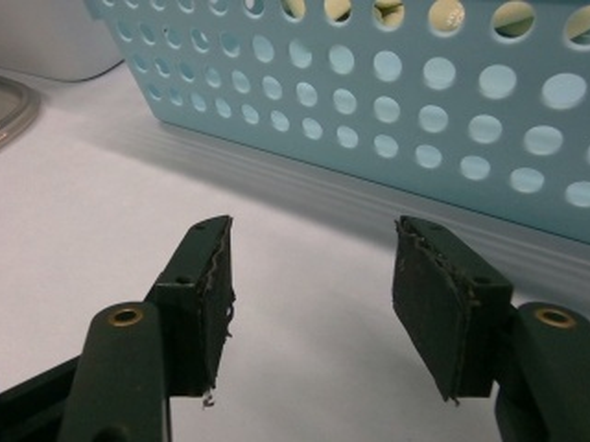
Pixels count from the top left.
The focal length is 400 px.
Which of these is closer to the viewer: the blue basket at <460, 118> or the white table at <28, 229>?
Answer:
blue basket
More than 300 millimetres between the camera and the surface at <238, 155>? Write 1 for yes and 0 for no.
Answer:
0
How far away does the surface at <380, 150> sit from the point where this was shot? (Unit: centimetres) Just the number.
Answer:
14.5
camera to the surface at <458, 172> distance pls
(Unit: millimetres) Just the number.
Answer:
135
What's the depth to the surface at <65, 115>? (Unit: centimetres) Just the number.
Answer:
23.7
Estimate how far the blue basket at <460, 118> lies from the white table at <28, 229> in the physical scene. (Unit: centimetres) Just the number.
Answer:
18.0
